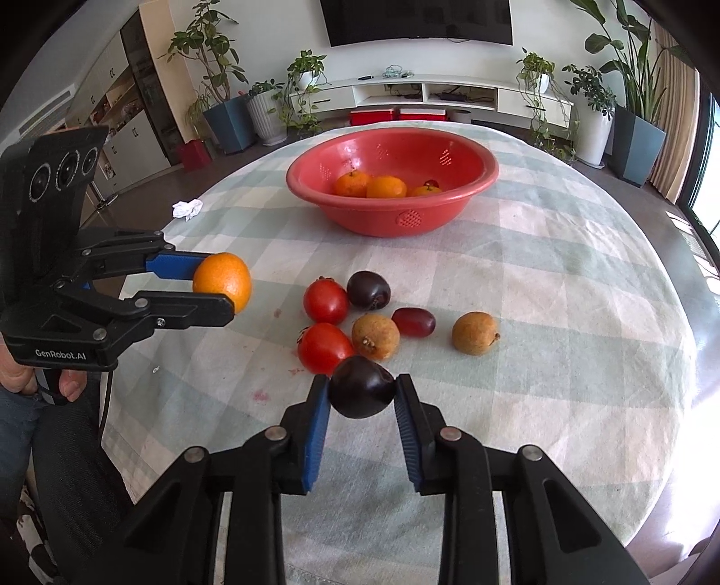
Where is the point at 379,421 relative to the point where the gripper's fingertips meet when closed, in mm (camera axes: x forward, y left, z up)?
(15, -9, -24)

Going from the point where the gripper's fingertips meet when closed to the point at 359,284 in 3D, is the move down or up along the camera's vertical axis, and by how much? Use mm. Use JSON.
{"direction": "up", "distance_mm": 54}

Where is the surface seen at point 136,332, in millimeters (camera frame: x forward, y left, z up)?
(97, 105, -9)

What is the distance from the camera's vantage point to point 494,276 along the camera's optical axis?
7.50 inches

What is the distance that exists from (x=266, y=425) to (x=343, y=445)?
0.050 metres

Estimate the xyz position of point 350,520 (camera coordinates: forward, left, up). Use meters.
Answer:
(0.110, 0.005, -0.106)

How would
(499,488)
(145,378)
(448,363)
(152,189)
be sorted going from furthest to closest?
(152,189) → (145,378) → (448,363) → (499,488)

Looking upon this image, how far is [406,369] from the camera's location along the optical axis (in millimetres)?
161

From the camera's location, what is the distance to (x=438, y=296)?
0.621ft

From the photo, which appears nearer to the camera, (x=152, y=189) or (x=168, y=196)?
(x=168, y=196)

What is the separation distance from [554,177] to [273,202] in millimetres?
380

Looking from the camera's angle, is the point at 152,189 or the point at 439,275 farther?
the point at 152,189

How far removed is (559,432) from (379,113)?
2196 mm

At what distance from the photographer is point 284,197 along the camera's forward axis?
0.313 m

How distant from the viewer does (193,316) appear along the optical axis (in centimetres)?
11.9

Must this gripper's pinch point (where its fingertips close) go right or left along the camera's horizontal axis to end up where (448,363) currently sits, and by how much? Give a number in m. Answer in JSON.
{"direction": "right", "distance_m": 0.051}

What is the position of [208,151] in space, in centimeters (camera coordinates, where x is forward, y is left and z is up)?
(206.6, 150.5, 157.6)

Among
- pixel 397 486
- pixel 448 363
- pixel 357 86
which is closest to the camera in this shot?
pixel 397 486

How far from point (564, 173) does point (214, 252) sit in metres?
0.480

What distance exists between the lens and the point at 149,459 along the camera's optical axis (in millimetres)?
136

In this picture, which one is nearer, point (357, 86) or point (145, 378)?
point (145, 378)

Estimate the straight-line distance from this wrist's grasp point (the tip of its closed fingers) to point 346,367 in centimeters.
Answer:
2.2

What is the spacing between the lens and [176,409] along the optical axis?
0.533ft

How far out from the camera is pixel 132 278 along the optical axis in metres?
0.281

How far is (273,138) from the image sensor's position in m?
1.882

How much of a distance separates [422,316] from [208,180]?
2.338 meters

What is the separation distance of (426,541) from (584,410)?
0.391ft
